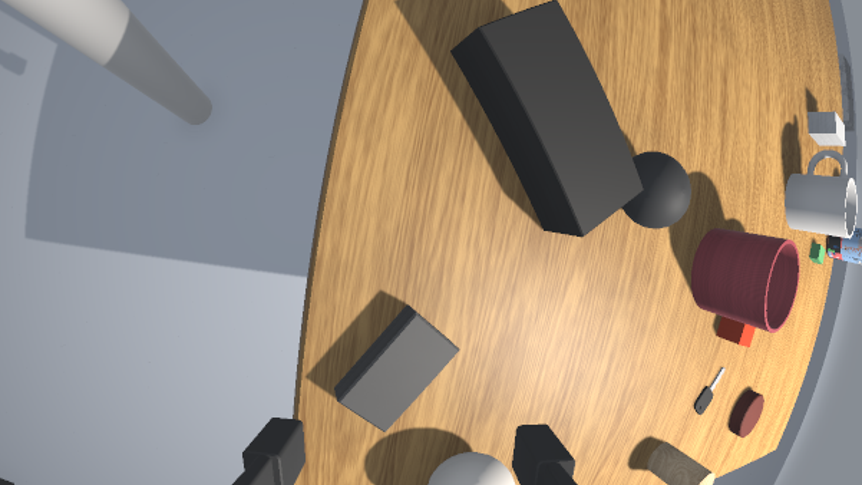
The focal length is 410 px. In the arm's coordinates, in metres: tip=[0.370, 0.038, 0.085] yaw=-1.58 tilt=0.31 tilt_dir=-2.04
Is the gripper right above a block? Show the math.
Block: pixel (395, 369)
Where the gripper would land: (359, 340)
Error right in the image ≈ 0.016 m
Error up in the image ≈ -0.010 m
Image right, in the arm's axes = (cos(yaw), sin(yaw)) = (cos(-1.58), sin(-1.58)) = (-0.009, -1.000)
Image up, in the arm's axes = (-sin(yaw), cos(yaw)) = (1.000, -0.009)
Move = error right * image right + error up * image up = 0.016 * (-0.009, -1.000) + (-0.010) * (1.000, -0.009) = (-0.010, -0.016) m
Target = tip + move = (0.370, 0.038) + (-0.010, -0.016) = (0.360, 0.022) m
Distance to move = sqrt((-0.010)^2 + (-0.016)^2) = 0.019 m
Lined up (within 0.02 m)? 0.019 < 0.02, so yes
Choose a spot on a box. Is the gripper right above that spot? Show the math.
Box: pixel (551, 116)
Where the gripper would land: (359, 340)
Error right in the image ≈ 0.088 m
Error up in the image ≈ 0.122 m
Image right, in the arm's axes = (cos(yaw), sin(yaw)) = (cos(-1.58), sin(-1.58)) = (-0.009, -1.000)
Image up, in the arm's axes = (-sin(yaw), cos(yaw)) = (1.000, -0.009)
Move = error right * image right + error up * image up = 0.088 * (-0.009, -1.000) + 0.122 * (1.000, -0.009) = (0.121, -0.089) m
Target = tip + move = (0.370, 0.038) + (0.121, -0.089) = (0.491, -0.051) m
Distance to move = sqrt(0.121^2 + (-0.089)^2) = 0.150 m
Lined up (within 0.02 m)? 0.150 >= 0.02, so no
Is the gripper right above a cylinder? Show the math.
Cylinder: pixel (680, 472)
Where the gripper would land: (359, 340)
Error right in the image ≈ 0.274 m
Error up in the image ≈ -0.145 m
Image right, in the arm's axes = (cos(yaw), sin(yaw)) = (cos(-1.58), sin(-1.58)) = (-0.009, -1.000)
Image up, in the arm's axes = (-sin(yaw), cos(yaw)) = (1.000, -0.009)
Move = error right * image right + error up * image up = 0.274 * (-0.009, -1.000) + (-0.145) * (1.000, -0.009) = (-0.147, -0.273) m
Target = tip + move = (0.370, 0.038) + (-0.147, -0.273) = (0.223, -0.235) m
Distance to move = sqrt((-0.147)^2 + (-0.273)^2) = 0.310 m
Lined up (within 0.02 m)? 0.310 >= 0.02, so no
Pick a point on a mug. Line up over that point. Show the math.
Mug: pixel (745, 277)
Where the gripper would land: (359, 340)
Error right in the image ≈ 0.273 m
Error up in the image ≈ 0.039 m
Image right, in the arm's axes = (cos(yaw), sin(yaw)) = (cos(-1.58), sin(-1.58)) = (-0.009, -1.000)
Image up, in the arm's axes = (-sin(yaw), cos(yaw)) = (1.000, -0.009)
Move = error right * image right + error up * image up = 0.273 * (-0.009, -1.000) + 0.039 * (1.000, -0.009) = (0.037, -0.273) m
Target = tip + move = (0.370, 0.038) + (0.037, -0.273) = (0.407, -0.235) m
Distance to move = sqrt(0.037^2 + (-0.273)^2) = 0.275 m
Lined up before moving (within 0.02 m)? 0.275 >= 0.02, so no
